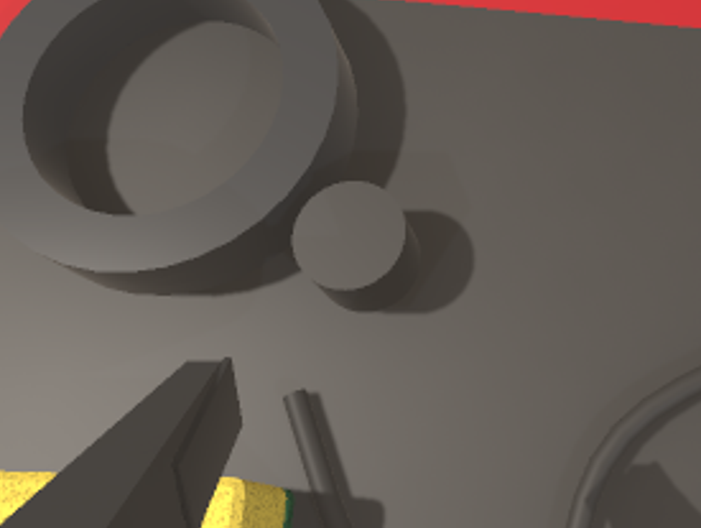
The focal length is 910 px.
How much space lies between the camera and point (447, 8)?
28.5 cm

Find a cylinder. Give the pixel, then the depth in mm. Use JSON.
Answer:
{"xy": [358, 246], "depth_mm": 243}

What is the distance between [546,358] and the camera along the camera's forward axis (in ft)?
0.81

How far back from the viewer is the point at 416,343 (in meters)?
0.26

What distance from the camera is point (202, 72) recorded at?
0.980ft

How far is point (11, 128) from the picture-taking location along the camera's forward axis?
0.28 meters

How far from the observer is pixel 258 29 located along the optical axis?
0.967ft

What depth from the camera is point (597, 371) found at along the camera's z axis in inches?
9.51
